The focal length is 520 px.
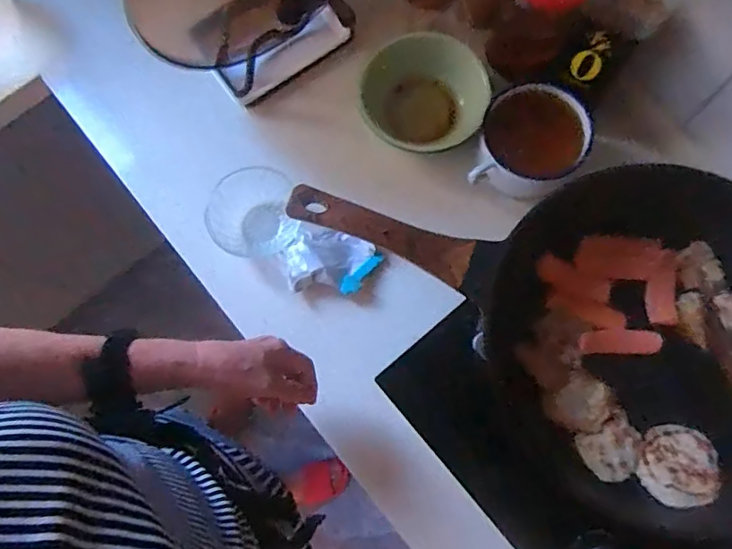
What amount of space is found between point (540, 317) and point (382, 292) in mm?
198

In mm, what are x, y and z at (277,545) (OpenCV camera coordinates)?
(-89, 274, 528)

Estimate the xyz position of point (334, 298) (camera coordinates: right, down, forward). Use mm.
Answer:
(-41, 31, 675)

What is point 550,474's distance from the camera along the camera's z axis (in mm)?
543

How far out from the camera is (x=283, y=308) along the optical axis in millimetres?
674

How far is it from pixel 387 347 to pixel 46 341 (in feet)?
1.224

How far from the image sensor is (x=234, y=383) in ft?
1.650

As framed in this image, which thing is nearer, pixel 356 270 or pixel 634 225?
pixel 634 225

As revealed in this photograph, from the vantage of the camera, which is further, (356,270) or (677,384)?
(356,270)

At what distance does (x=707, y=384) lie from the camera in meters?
0.560

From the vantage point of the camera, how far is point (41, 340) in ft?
1.495

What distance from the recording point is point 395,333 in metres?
0.668

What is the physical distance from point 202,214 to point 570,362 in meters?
0.497

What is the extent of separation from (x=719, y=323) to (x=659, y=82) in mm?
301

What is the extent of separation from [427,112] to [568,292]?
1.077 ft

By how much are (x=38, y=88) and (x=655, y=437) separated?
974 millimetres

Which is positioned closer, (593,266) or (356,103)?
(593,266)

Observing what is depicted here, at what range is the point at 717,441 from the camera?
54.9cm

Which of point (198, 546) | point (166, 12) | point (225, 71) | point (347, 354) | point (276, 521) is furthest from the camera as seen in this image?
point (166, 12)

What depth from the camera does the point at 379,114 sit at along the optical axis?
0.750 m

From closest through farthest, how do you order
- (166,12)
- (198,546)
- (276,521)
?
1. (198,546)
2. (276,521)
3. (166,12)

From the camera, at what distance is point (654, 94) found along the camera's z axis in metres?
0.660

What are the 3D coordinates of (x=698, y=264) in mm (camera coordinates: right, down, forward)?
(368, -11, 579)
